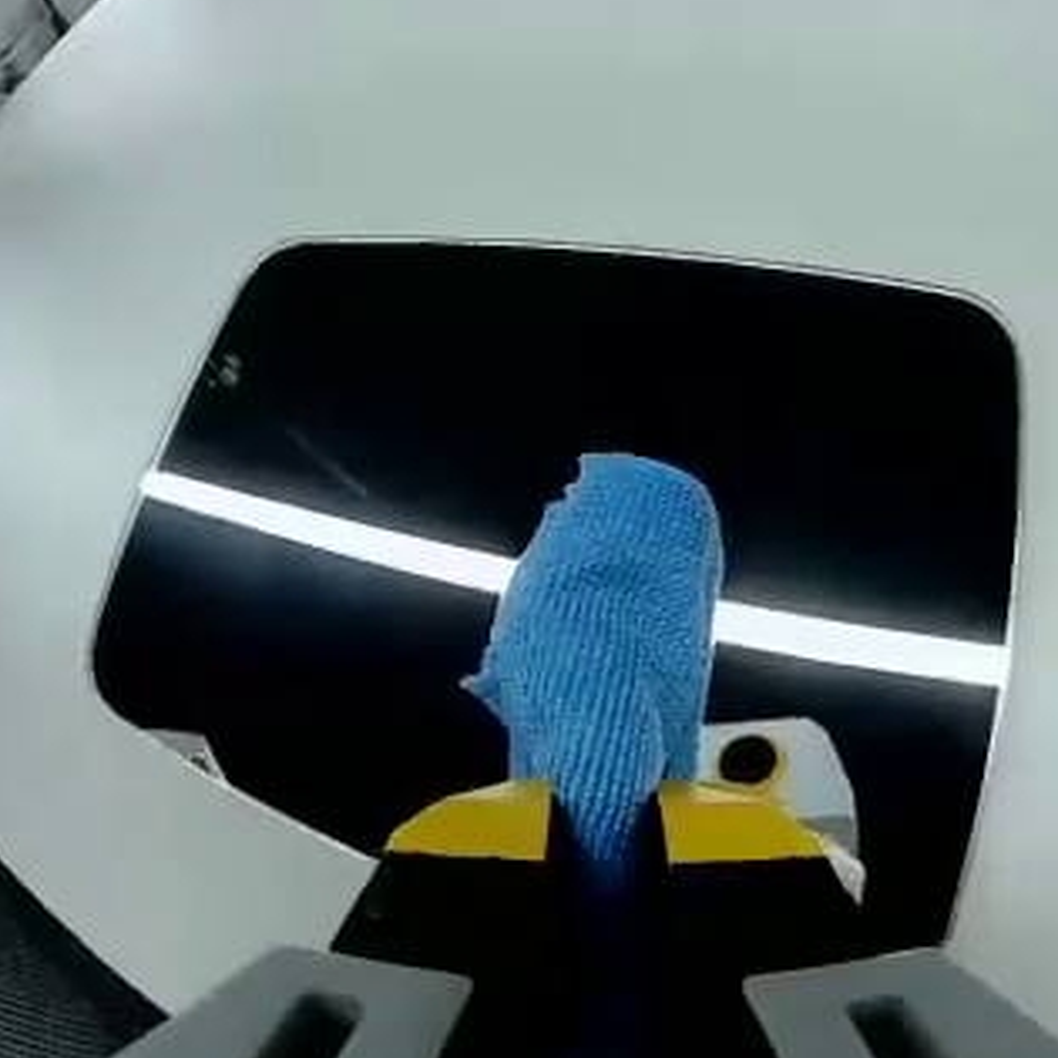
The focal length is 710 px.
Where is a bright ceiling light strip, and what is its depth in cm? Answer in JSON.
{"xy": [874, 649], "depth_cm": 12.4}
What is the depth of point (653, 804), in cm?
9.0
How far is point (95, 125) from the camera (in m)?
0.34
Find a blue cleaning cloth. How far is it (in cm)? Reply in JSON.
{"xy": [599, 656], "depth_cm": 10.3}
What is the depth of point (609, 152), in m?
0.20
